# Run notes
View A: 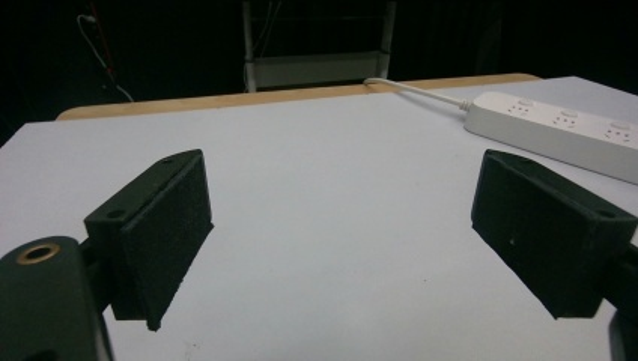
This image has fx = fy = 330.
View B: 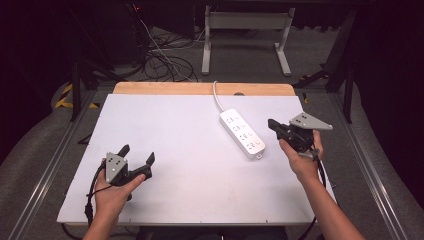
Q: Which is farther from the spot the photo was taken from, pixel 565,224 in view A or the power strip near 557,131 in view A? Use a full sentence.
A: Of pixel 565,224 in view A and the power strip near 557,131 in view A, the more remote from the camera is the power strip near 557,131 in view A.
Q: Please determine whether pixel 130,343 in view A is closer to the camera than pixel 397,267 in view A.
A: Yep
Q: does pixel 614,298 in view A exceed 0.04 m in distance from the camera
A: Yep
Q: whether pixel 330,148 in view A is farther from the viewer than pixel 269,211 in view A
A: Yep
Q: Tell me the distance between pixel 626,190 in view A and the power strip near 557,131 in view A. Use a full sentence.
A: Going straight from pixel 626,190 in view A to the power strip near 557,131 in view A covers 0.073 m.
